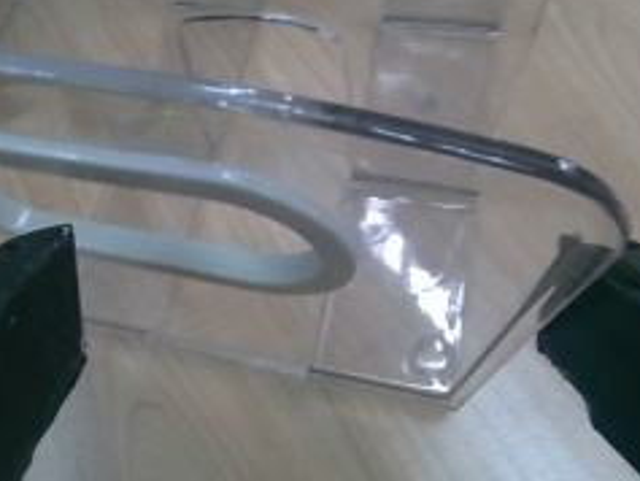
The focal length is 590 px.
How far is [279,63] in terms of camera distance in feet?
0.832

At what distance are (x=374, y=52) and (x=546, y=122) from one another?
7.6 cm

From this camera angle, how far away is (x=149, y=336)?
0.204 m

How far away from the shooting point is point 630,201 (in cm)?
21.9

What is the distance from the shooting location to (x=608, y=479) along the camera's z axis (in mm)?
181

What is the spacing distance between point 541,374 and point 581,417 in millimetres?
16

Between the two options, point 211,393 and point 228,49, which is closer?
point 211,393

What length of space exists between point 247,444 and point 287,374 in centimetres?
2.6

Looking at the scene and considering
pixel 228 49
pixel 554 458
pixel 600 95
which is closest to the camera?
pixel 554 458

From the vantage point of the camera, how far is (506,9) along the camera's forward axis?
0.260 meters

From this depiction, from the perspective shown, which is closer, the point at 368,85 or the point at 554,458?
the point at 554,458

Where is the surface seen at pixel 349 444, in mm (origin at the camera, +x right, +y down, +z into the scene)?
(9, 64, 187)

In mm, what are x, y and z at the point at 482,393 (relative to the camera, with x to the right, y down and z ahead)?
(50, 48, 193)

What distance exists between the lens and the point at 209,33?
26.4cm

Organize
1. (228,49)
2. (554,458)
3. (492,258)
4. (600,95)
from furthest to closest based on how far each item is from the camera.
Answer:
(228,49) > (600,95) > (492,258) > (554,458)

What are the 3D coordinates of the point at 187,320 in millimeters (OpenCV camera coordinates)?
(-47, 28, 206)

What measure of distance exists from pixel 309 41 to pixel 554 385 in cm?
16.7

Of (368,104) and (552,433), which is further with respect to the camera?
(368,104)

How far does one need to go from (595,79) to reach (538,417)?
135 mm

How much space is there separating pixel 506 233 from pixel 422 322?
1.83 inches

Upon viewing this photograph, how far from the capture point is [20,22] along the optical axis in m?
0.273

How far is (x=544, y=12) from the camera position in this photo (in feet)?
0.845

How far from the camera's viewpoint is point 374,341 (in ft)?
0.659
